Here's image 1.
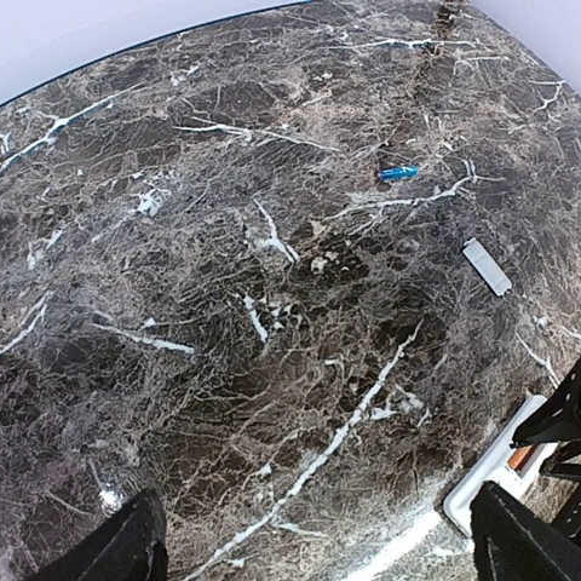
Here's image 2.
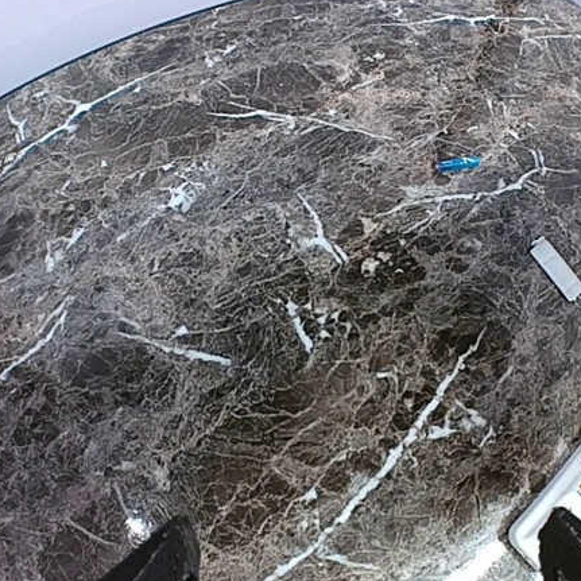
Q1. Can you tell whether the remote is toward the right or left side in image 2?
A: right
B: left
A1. A

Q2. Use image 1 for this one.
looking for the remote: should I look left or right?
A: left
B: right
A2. B

